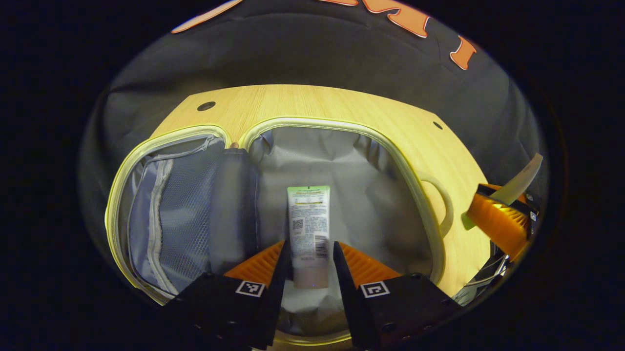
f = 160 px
| camera-to-surface at (200, 207) distance | 143 mm |
| depth to the surface at (231, 110) | 321 mm |
| estimated depth of the surface at (360, 260) | 104 mm |
| camera depth of the surface at (366, 223) | 197 mm |
| camera depth of the surface at (365, 281) | 74 mm |
| lens-to-surface at (260, 97) distance | 368 mm |
| measured distance the surface at (366, 223) to the surface at (200, 207) | 212 mm |
| viewer distance to the surface at (440, 159) | 337 mm |
